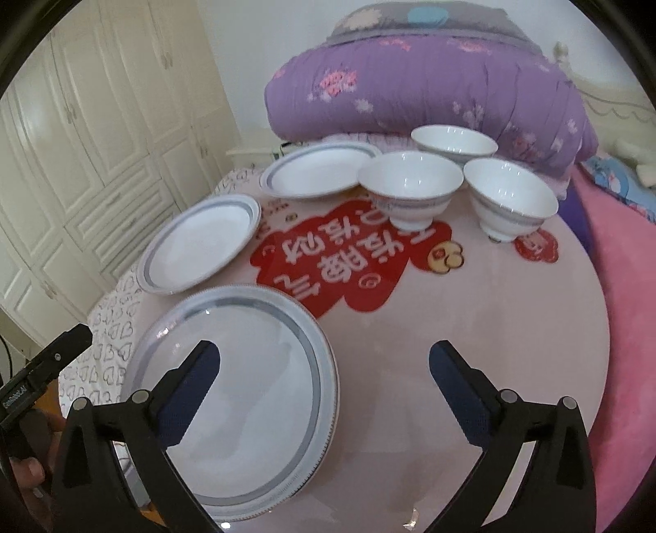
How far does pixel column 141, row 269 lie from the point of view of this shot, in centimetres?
27.6 cm
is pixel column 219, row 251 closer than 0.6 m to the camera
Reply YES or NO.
YES
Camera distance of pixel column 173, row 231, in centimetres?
33.3 cm
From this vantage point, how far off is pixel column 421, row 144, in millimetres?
258 mm
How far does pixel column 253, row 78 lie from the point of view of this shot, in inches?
48.7 in
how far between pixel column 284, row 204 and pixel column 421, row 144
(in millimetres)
199 mm
